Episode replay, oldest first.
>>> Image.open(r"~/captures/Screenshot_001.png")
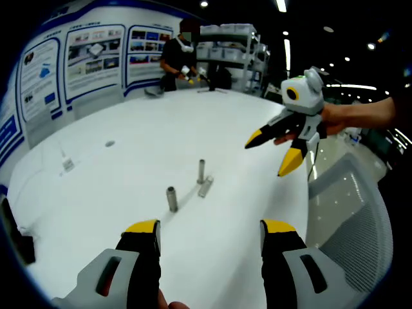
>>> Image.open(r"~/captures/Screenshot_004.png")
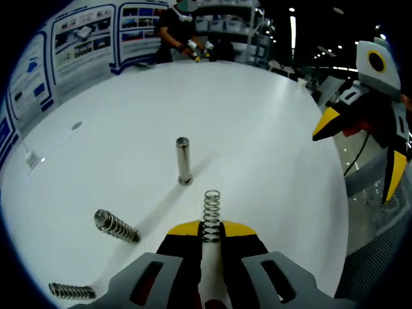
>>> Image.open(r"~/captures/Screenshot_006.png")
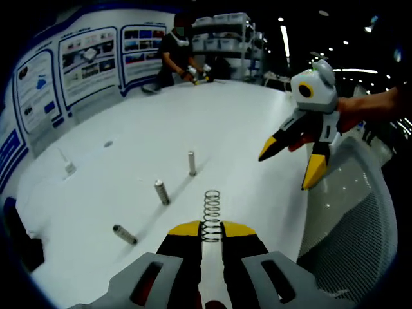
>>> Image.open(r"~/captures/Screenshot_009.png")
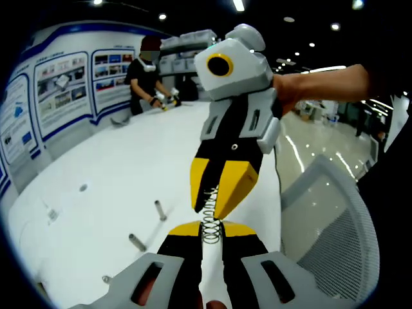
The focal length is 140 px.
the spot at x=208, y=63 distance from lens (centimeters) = 10.9
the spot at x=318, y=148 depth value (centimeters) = 238.5
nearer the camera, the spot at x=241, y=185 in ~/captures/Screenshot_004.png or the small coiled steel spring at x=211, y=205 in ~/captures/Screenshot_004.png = small coiled steel spring at x=211, y=205 in ~/captures/Screenshot_004.png
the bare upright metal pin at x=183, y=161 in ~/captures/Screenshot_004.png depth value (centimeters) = 12.4
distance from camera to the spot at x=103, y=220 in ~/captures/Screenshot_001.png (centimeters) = 17.5
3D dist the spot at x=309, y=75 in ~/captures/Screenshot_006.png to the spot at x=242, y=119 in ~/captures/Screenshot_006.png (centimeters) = 40.2
